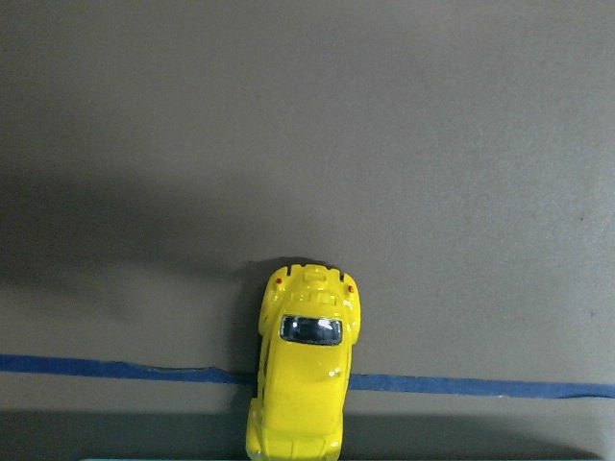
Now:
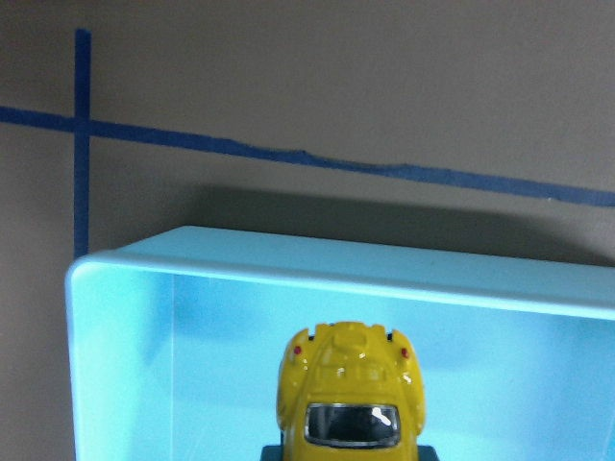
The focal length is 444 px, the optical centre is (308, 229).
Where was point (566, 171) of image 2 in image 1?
[517, 366]
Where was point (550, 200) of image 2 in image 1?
[501, 397]
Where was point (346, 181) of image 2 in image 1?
hidden
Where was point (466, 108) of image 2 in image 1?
[398, 310]
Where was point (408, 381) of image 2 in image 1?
moved
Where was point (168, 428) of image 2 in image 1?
out of view
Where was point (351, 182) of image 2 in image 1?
hidden
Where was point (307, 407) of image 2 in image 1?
moved
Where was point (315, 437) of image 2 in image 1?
moved
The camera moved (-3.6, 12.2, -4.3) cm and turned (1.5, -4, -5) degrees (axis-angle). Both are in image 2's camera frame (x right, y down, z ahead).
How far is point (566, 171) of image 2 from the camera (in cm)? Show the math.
Match in image 1: (517, 366)
Lens distortion: small
With the camera's turn undone = (517, 366) rotated by (-1.5, 4, 5) degrees = (544, 404)
Shift in y = 404 - 171 = 233 px
Pixels from centre = 404 - 229 = 175 px
Depth = (focal length · move down - pixels from centre · move ahead) / shift = (444 · 12.2 - 175 · (-4.3)) / 233 = (5416.8 - (-752.5)) / 233 = 6169.3 / 233 = 26.5 cm
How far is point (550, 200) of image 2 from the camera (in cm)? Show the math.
Match in image 1: (501, 397)
Lens distortion: small
With the camera's turn undone = (501, 397) rotated by (-1.5, 4, 5) degrees = (525, 435)
Shift in y = 435 - 200 = 235 px
Pixels from centre = 435 - 229 = 206 px
Depth = (focal length · move down - pixels from centre · move ahead) / shift = (444 · 12.2 - 206 · (-4.3)) / 235 = (5416.8 - (-885.8)) / 235 = 6302.6 / 235 = 26.8 cm
